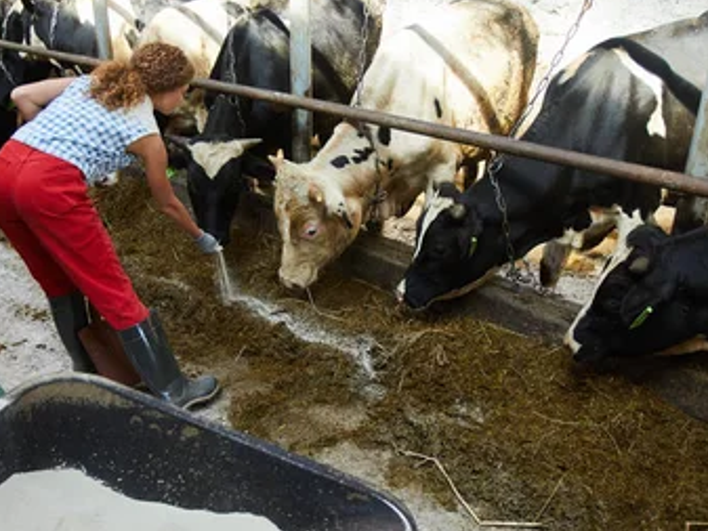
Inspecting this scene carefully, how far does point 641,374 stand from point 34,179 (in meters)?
2.65

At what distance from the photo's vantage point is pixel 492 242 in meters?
4.21

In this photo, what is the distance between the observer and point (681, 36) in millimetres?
5035

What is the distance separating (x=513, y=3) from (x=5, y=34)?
5.43 meters

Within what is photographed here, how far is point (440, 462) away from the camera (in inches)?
129

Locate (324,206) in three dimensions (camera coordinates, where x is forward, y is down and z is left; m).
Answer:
(4.44, -0.32, 0.17)

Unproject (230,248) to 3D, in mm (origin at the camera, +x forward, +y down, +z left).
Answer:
(5252, -110, 826)

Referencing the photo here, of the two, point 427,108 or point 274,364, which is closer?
point 274,364

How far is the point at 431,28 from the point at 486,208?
209cm

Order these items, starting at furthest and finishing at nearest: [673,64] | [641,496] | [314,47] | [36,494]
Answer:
[314,47], [673,64], [641,496], [36,494]

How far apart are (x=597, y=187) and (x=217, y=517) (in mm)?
3038

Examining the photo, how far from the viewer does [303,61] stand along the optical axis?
195 inches

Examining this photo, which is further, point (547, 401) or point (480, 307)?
point (480, 307)

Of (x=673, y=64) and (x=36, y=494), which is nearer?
(x=36, y=494)

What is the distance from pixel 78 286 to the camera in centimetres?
324

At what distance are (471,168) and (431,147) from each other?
121cm

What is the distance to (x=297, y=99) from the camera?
14.4 ft

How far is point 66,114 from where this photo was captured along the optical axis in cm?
312

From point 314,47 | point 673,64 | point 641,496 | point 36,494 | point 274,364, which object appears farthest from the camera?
point 314,47

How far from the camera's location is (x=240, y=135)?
5557mm

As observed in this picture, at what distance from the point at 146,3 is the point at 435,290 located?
5.58 metres

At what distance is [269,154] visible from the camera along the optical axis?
19.7ft

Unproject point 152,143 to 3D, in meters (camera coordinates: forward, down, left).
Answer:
(3.16, -0.49, 0.81)
